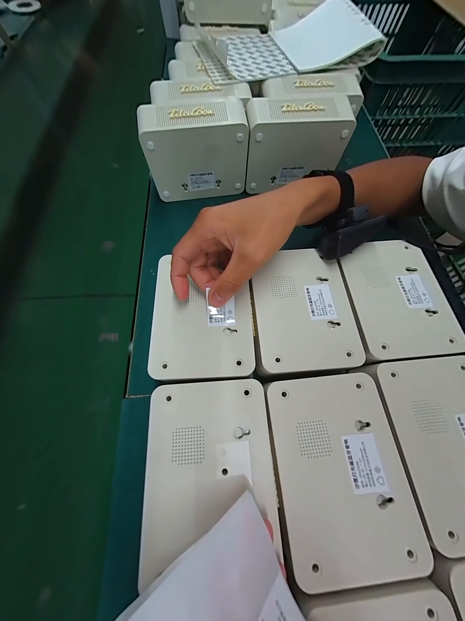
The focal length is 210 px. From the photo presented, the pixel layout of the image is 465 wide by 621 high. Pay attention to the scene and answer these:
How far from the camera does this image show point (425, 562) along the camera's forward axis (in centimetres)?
14.9

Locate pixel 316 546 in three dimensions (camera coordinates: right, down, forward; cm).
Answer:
(6.3, 17.6, 15.4)

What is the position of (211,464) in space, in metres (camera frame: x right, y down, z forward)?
(-0.017, 0.127, 0.169)

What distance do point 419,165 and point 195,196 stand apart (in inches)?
12.08

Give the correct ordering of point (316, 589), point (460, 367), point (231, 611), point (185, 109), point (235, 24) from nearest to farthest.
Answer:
1. point (231, 611)
2. point (316, 589)
3. point (460, 367)
4. point (185, 109)
5. point (235, 24)

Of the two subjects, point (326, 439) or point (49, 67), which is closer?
point (326, 439)

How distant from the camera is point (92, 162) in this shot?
2.777ft

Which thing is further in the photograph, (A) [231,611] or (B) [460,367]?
(B) [460,367]

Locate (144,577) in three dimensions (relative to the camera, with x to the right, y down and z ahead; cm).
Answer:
(-6.0, 18.2, 14.0)

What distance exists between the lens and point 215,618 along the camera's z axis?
10.7 centimetres

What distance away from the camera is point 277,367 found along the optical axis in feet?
0.658

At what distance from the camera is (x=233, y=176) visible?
32.0cm

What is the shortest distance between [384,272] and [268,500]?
0.838 feet

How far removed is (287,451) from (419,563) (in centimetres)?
11.1

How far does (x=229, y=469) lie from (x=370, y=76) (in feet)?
2.351

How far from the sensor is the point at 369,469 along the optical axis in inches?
6.70

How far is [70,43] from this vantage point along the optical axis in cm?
83.3

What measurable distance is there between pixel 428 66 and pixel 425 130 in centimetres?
14.7

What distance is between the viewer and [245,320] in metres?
0.215

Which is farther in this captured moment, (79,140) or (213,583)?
(79,140)

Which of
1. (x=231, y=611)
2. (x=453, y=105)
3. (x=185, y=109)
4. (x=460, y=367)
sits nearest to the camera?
(x=231, y=611)

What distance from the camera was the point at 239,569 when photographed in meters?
0.123

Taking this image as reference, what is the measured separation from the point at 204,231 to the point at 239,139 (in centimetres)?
18.8
